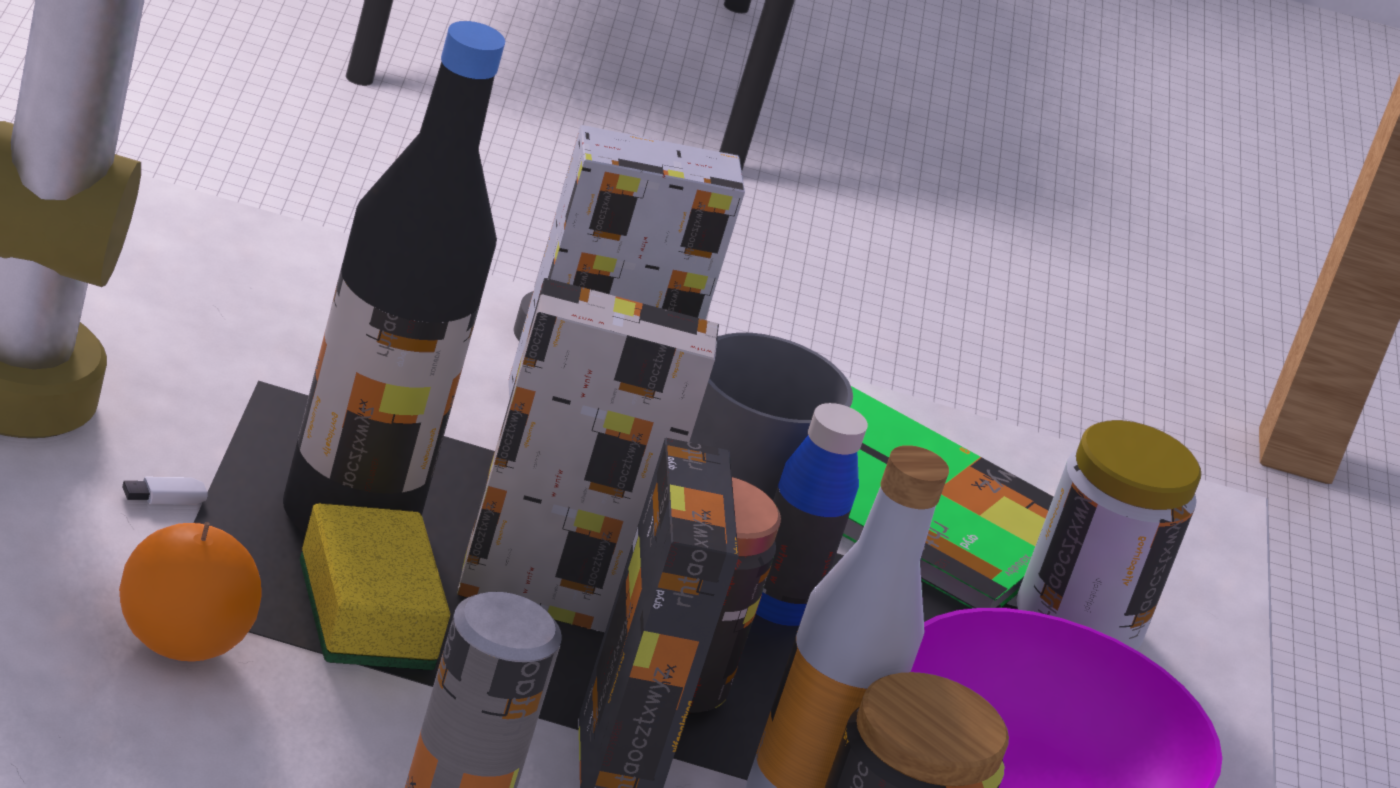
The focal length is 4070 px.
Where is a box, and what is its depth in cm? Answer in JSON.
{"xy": [584, 448], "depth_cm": 214.2}
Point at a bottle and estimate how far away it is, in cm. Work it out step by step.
Pixel: (812, 510)
Opposite edges: (773, 621), (844, 406)
Span in the image = √((844 − 773)² + (621 − 406)²) = 226 px
Real span ≈ 13.0 cm
Distance = focal length × real span / span in the image = 4070 × 13.0 / 226 = 234.1 cm
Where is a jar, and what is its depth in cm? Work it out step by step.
Pixel: (920, 737)
Opposite edges: (844, 730), (1007, 730)
Span in the image = 1007 − 844 = 163 px
Real span ≈ 8.0 cm
Distance = focal length × real span / span in the image = 4070 × 8.0 / 163 = 199.8 cm
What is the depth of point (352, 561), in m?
2.128
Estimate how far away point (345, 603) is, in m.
2.095
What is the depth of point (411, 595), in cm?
211.6
